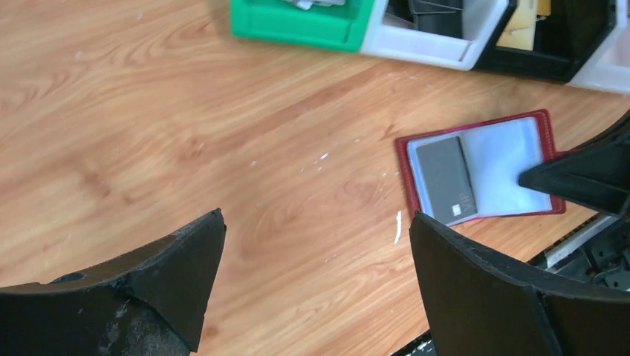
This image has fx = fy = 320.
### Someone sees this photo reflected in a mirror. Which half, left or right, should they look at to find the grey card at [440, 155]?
left

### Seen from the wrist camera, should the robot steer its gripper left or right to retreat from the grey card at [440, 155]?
left

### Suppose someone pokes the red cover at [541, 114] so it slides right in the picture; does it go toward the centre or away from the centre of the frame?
away from the centre

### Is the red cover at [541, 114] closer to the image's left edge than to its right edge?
no

